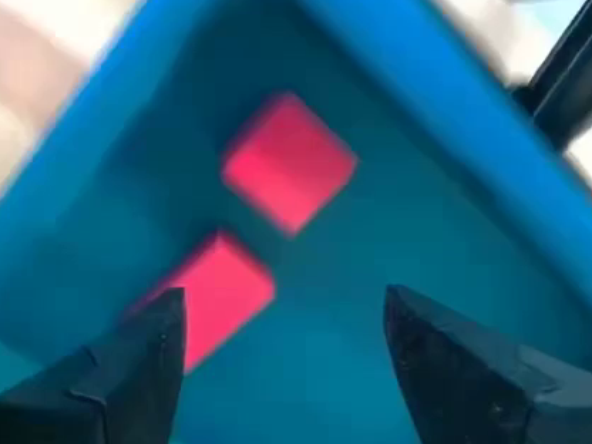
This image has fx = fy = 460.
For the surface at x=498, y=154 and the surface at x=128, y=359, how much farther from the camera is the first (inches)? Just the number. 3
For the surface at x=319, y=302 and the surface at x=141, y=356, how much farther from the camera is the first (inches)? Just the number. 5
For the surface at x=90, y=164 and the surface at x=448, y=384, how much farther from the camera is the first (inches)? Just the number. 3
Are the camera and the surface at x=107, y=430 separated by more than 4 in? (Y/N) N
